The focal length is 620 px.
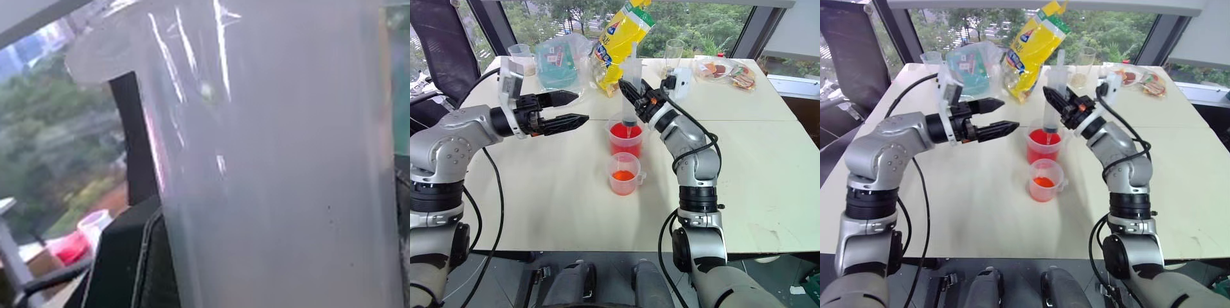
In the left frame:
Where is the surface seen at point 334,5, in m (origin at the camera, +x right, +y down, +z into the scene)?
(0.015, -0.018, 0.074)

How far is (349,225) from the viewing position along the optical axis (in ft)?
0.26

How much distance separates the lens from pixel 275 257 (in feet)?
0.26

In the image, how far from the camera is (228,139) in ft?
0.25

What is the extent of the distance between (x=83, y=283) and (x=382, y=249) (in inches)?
1.52

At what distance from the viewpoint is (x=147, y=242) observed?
81 millimetres

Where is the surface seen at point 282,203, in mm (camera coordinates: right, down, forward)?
(10, 6, 77)

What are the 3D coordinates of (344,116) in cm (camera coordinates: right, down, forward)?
(1.7, -0.5, 7.7)

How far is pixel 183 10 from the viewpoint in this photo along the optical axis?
0.247ft

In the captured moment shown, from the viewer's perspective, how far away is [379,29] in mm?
78

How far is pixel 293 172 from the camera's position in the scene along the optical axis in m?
0.08

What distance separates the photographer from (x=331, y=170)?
0.08 metres

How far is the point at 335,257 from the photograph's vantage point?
7.8 centimetres
